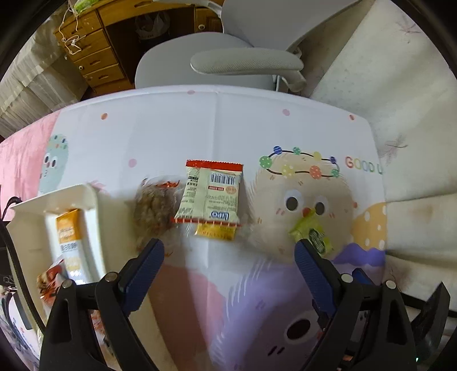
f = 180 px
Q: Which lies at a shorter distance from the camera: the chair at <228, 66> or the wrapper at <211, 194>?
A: The wrapper.
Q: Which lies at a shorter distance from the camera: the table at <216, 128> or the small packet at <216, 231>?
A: The small packet.
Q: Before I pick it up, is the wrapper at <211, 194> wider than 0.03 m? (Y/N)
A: Y.
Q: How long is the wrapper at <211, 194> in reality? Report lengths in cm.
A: Roughly 8.9 cm.
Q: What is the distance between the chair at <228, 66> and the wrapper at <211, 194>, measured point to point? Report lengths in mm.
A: Roughly 209 mm.
